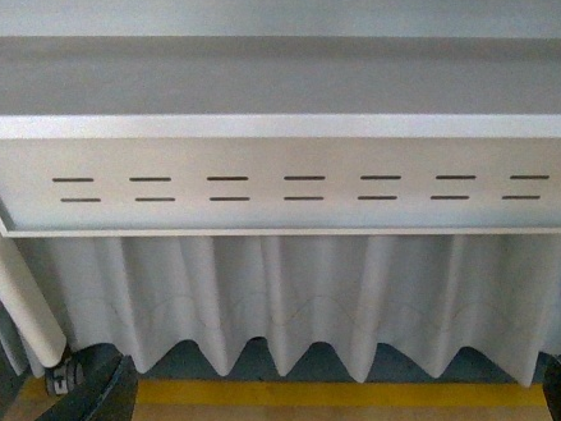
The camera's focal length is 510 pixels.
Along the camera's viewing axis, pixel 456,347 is 827 millimetres out.
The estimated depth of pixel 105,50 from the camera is 548 millimetres.
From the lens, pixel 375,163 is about 591 millimetres away.
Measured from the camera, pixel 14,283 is 650 millimetres away.
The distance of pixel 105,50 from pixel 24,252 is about 337 millimetres.
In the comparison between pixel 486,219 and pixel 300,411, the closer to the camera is pixel 486,219.
